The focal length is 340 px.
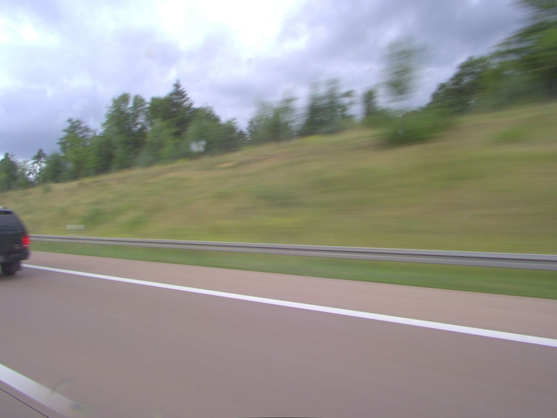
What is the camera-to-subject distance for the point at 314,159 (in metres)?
23.8

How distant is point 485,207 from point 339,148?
1292cm

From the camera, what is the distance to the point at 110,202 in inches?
1139

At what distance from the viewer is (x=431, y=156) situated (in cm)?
1777

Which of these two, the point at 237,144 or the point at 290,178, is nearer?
the point at 290,178

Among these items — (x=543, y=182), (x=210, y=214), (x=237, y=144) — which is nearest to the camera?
(x=543, y=182)

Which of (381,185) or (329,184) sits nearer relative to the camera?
(381,185)

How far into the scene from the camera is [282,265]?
33.6 feet

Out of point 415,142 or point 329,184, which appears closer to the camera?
point 329,184

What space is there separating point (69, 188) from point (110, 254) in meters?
31.1

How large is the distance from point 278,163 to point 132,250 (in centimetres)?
1287

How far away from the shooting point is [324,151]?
82.2 ft

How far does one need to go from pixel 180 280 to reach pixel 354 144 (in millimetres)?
19096

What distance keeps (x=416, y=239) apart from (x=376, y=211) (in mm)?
3036

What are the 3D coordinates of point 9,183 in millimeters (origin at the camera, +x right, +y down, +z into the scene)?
(-52001, -4816, 66591)

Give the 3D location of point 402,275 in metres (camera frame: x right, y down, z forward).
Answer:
(3.07, 1.58, 8.40)

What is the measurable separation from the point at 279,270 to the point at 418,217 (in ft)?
23.1

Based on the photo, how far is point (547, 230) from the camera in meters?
11.1

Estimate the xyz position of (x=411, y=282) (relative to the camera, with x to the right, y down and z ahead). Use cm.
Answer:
(310, 165, 793)

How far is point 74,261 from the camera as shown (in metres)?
12.4

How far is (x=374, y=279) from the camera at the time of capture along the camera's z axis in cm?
822

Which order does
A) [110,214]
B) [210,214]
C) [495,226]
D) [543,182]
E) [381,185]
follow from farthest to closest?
[110,214] → [210,214] → [381,185] → [543,182] → [495,226]

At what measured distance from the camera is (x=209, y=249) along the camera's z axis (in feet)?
38.7
